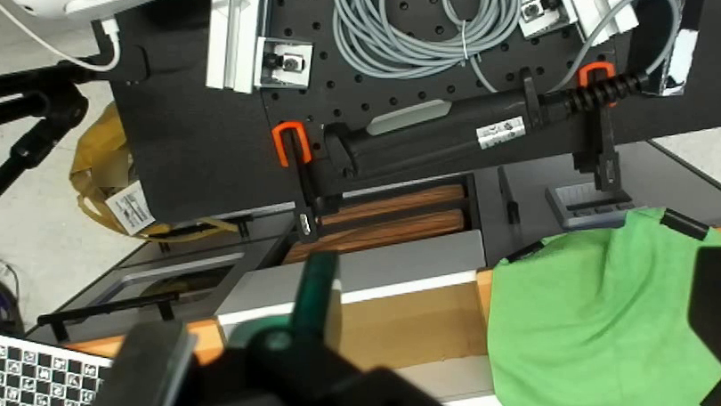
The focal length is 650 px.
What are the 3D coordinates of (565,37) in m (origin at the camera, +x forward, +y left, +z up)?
(0.666, -0.214, 0.172)

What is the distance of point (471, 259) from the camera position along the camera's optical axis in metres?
0.836

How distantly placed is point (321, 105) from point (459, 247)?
11.38 inches

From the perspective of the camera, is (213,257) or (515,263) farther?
(213,257)

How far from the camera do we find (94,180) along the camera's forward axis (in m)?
1.295

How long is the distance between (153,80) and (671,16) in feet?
1.813

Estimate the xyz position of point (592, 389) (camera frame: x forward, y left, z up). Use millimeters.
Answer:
(789, -287, -231)

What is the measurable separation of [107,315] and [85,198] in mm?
383

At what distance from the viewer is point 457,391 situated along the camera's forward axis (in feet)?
2.792

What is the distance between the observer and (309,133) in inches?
29.28

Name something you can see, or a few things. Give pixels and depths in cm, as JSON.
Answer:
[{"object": "towel", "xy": [596, 326], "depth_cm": 76.5}]

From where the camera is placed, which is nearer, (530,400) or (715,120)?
(715,120)

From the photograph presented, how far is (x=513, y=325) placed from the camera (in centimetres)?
77.8

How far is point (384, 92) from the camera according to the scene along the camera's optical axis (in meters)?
0.715

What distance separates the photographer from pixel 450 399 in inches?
33.00

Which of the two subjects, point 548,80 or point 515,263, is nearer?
point 548,80

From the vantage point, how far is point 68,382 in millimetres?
863

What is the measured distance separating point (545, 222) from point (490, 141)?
24.8 centimetres
